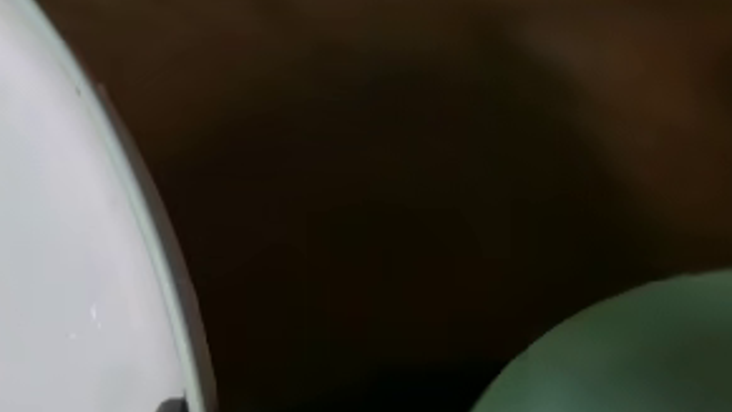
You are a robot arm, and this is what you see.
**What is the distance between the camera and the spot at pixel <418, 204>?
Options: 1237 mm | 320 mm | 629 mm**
320 mm

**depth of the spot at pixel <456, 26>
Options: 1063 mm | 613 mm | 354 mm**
354 mm

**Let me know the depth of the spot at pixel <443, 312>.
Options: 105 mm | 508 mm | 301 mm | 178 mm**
301 mm

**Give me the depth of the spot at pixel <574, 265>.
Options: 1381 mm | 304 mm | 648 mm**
304 mm

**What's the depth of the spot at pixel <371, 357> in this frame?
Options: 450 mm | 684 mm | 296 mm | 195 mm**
296 mm

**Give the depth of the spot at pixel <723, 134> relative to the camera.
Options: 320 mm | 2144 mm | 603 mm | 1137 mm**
320 mm

